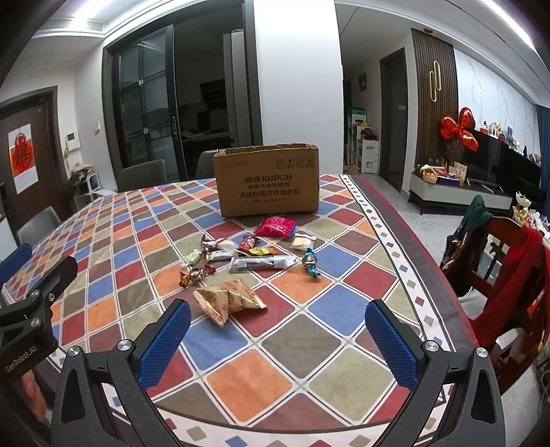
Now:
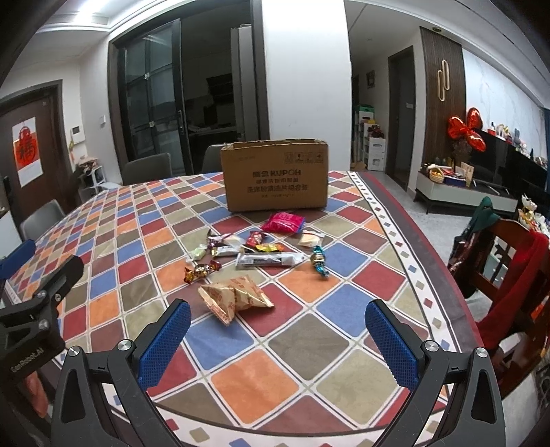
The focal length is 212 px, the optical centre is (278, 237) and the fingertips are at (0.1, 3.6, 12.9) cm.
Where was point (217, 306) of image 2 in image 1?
[211, 308]
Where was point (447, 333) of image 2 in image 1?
[439, 330]
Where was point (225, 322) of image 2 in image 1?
[219, 324]
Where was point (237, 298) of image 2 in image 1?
[230, 300]
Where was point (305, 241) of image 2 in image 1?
[296, 244]
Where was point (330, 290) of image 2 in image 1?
[322, 291]
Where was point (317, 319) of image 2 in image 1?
[309, 320]
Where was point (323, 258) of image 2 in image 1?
[315, 260]
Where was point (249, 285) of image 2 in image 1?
[243, 287]
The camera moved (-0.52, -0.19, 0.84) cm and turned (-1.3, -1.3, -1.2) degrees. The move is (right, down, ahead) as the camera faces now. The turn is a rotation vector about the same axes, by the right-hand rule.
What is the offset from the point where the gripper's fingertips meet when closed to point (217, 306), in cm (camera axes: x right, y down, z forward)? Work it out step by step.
Same point in image 1: (211, 308)
Lens distortion: small
Corrected for the turn = (211, 308) rotated by (1.3, 1.3, 1.2) degrees = (215, 301)
Disparity in y = 301 − 306 = -5 px, too small to triangulate
Depth ≈ 23.3 cm
Right of the camera ≈ -7.2 cm
Down from the camera ≈ 8.1 cm
Offset = (right, down, depth) − fingertips = (-7.2, 8.1, 23.3) − (0.1, 3.6, 12.9) = (-7.3, 4.5, 10.4) cm
Between the fingers? no
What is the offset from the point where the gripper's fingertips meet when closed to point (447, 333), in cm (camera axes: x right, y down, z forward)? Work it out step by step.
Same point in image 1: (439, 330)
Lens distortion: too large to triangulate
Depth ≈ 18.5 cm
Right of the camera ≈ 21.5 cm
Down from the camera ≈ 12.3 cm
Offset = (right, down, depth) − fingertips = (21.5, 12.3, 18.5) − (0.1, 3.6, 12.9) = (21.4, 8.7, 5.6) cm
Between the fingers? no
